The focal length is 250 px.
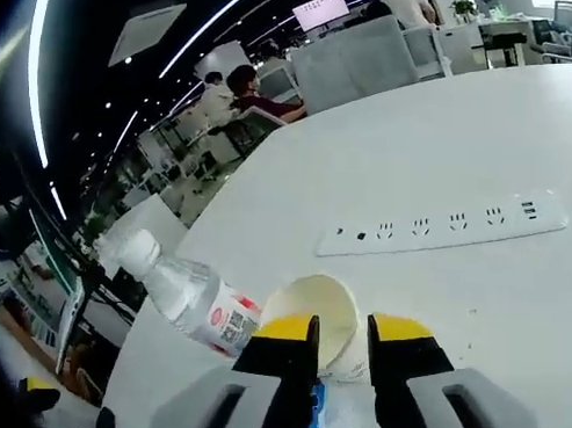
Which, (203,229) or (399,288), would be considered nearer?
(399,288)

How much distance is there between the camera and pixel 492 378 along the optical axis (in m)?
0.104

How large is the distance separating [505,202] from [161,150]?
222.40 inches

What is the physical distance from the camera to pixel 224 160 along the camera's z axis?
163.94 inches

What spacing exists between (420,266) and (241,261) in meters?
0.284

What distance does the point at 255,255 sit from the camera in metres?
0.399

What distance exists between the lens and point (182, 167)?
14.733ft

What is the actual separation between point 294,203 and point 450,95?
0.472 m

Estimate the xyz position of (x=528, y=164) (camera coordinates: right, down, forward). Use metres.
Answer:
(0.321, -0.068, 0.204)

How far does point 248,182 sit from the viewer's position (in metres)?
0.670

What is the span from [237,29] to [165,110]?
240.2cm

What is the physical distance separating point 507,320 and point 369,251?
0.176m

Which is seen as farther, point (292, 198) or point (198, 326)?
point (292, 198)

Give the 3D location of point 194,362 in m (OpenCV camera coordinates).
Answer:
(-0.145, 0.212, 0.294)

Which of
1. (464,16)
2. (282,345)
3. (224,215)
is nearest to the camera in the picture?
(282,345)

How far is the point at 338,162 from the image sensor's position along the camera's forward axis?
47.8 cm

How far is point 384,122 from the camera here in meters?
0.513

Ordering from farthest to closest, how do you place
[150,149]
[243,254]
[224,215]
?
[150,149]
[224,215]
[243,254]

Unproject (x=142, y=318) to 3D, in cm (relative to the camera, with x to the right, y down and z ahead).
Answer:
(-35.1, 23.9, 46.8)

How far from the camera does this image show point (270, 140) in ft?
2.893

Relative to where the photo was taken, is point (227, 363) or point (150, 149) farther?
point (150, 149)

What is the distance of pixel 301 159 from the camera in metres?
0.593

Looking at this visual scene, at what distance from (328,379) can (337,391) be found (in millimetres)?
14
